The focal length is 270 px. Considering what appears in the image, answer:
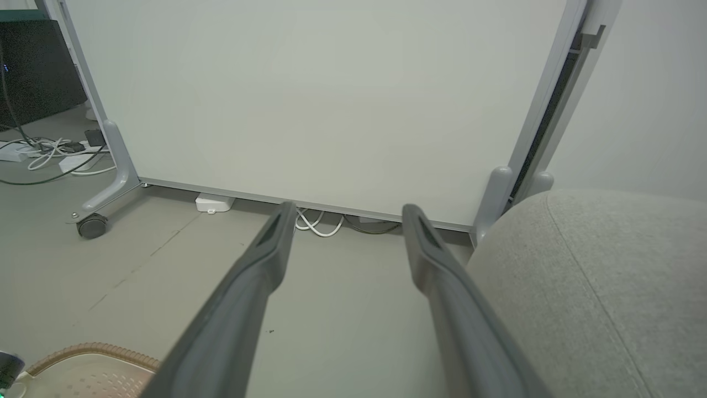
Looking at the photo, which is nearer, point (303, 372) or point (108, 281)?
point (303, 372)

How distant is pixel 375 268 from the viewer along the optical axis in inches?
24.73

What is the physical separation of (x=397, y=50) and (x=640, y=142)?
47.8 cm

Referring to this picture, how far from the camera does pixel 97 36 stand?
22.04 inches

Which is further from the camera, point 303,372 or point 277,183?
point 277,183

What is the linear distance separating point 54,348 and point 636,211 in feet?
2.759

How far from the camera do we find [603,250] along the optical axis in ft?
0.669

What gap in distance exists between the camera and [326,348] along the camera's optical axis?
0.472 metres

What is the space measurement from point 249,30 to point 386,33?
0.842 ft

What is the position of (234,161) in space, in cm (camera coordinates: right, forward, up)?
(-28.9, 67.2, 9.1)

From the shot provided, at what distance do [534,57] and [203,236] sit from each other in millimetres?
799

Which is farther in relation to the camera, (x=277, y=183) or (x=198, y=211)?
(x=198, y=211)

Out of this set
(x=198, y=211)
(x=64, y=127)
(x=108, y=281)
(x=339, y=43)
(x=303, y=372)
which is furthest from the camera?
(x=64, y=127)

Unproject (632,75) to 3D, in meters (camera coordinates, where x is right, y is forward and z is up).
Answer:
(0.467, 0.418, 0.203)

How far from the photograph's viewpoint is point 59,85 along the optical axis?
1.447 m

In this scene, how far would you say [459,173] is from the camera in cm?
57.8

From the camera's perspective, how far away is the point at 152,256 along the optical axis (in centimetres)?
62.2

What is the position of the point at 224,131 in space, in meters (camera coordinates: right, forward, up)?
(-0.295, 0.629, 0.155)

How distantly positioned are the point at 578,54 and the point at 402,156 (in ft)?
1.114

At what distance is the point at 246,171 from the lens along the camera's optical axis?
2.230 feet

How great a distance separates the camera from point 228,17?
0.493 meters

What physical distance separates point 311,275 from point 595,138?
0.623 m

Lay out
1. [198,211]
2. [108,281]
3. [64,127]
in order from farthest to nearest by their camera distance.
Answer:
[64,127], [198,211], [108,281]
